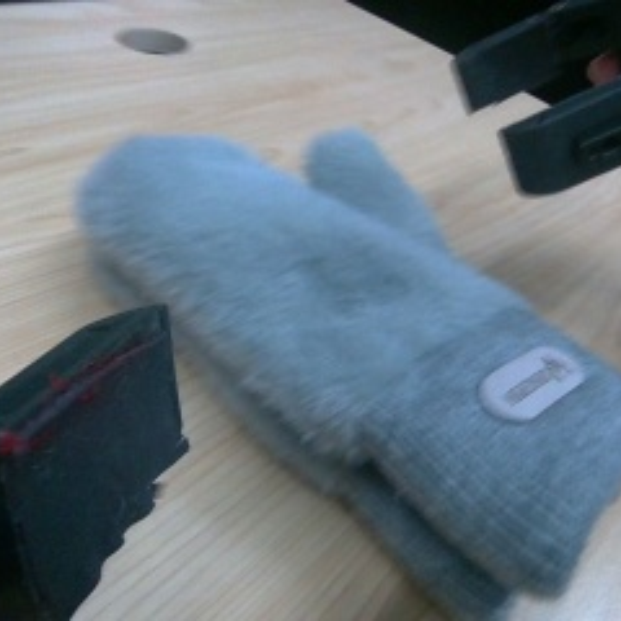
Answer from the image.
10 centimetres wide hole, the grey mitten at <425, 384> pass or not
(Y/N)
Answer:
Y
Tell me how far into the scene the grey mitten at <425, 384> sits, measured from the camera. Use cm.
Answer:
16 centimetres
